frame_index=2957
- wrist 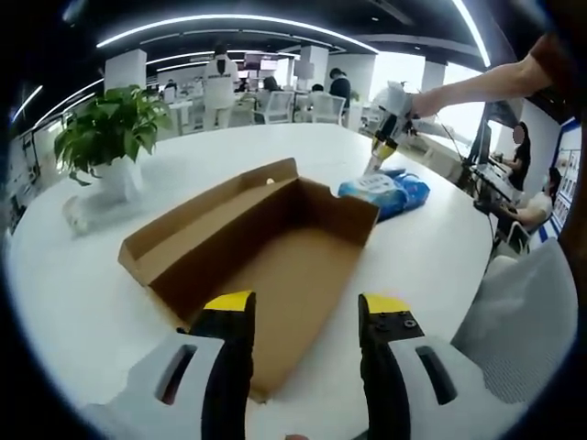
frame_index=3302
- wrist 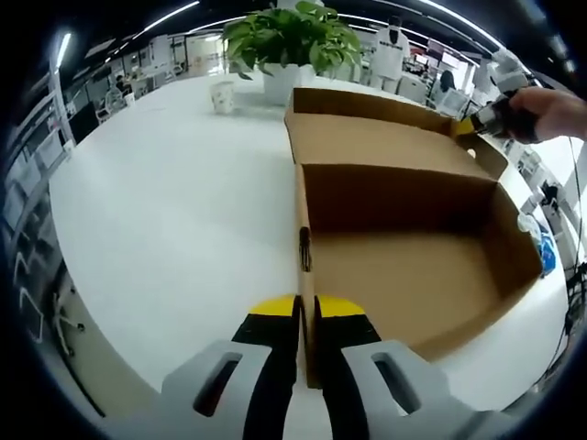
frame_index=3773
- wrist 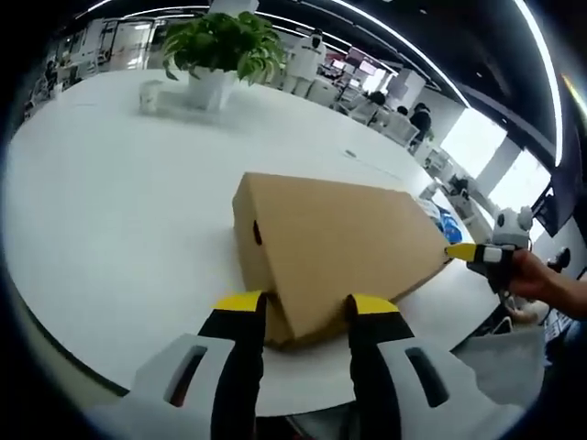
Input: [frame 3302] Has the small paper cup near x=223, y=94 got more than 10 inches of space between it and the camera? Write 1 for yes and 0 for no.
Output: 1
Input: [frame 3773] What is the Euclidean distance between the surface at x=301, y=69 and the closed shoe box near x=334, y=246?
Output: 111.1 inches
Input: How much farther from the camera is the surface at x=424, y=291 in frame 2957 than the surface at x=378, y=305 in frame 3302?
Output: 4.1 inches
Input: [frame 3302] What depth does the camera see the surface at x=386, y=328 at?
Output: 5.6 inches
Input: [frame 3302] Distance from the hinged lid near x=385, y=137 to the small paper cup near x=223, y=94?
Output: 16.3 inches
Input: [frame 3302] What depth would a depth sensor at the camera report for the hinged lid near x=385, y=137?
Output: 8.6 inches
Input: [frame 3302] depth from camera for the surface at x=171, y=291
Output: 6.2 inches
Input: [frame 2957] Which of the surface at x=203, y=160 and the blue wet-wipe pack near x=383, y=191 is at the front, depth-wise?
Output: The blue wet-wipe pack near x=383, y=191
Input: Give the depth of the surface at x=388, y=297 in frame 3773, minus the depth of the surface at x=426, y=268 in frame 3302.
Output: -2.0 inches
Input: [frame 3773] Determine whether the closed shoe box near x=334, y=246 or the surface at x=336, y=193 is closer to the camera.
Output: The closed shoe box near x=334, y=246
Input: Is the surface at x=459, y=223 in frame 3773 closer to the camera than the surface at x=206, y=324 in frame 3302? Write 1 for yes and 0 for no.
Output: 0
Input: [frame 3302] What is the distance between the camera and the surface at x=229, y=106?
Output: 17.1 inches
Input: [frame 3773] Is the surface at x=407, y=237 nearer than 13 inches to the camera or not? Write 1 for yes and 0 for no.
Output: 1
